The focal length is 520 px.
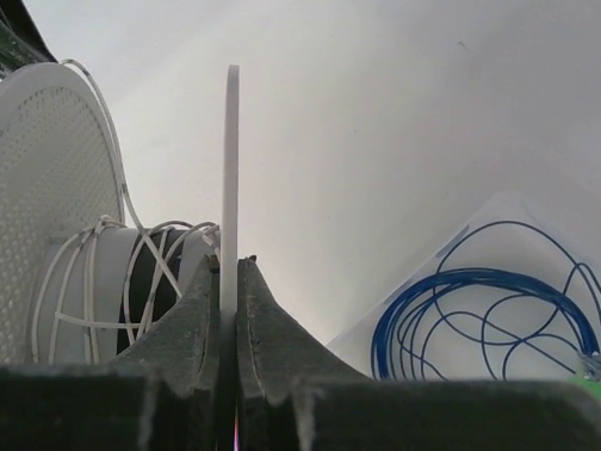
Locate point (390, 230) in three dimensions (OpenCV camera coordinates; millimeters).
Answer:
(70, 4, 421)

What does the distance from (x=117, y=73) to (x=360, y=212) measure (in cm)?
30.1

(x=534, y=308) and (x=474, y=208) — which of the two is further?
(x=474, y=208)

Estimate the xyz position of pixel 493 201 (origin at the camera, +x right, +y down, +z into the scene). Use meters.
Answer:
(0.144, -0.019, 0.410)

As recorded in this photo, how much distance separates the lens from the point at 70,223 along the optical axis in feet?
0.573

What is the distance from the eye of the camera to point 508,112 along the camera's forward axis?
424 mm

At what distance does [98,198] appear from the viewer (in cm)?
20.4

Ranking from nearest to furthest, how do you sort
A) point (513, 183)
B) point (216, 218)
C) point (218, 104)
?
point (513, 183) < point (216, 218) < point (218, 104)

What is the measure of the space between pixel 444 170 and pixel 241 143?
6.96 inches

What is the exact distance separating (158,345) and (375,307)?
339 mm

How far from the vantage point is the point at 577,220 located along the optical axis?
394 mm

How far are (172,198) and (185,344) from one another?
1.322 ft

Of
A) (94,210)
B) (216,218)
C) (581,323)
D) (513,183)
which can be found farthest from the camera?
(216,218)

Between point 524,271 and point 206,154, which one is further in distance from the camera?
point 206,154

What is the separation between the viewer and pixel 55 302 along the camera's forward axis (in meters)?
0.154

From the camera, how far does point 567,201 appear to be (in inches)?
15.72

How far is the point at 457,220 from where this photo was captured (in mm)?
412

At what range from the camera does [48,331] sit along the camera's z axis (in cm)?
15.1

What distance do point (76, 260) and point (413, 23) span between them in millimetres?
392

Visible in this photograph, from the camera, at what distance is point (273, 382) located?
6.9 centimetres

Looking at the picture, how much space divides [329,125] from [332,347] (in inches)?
7.39

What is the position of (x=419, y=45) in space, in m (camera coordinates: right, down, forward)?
(0.101, -0.155, 0.455)
